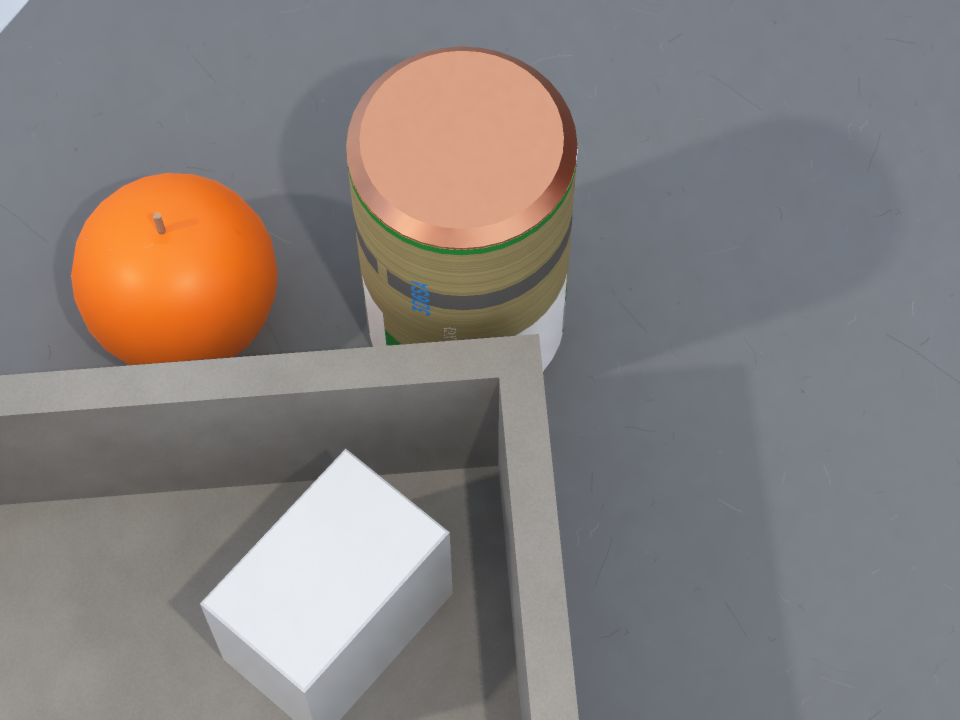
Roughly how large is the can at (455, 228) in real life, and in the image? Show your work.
Real span: about 9.0 cm
Edges: (447, 340), (469, 47)
Span in the image = sqrt((469 - 447)^2 + (340 - 47)^2) = 294 px
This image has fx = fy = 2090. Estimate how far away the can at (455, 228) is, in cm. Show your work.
Distance = focal length * real span / span in the image = 2090 * 9.0 / 294 = 64.0 cm
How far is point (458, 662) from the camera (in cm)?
65.3
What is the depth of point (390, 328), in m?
0.654
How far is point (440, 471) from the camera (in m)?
0.679
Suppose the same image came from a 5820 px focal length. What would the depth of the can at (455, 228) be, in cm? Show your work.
Distance = focal length * real span / span in the image = 5820 * 9.0 / 294 = 178.2 cm
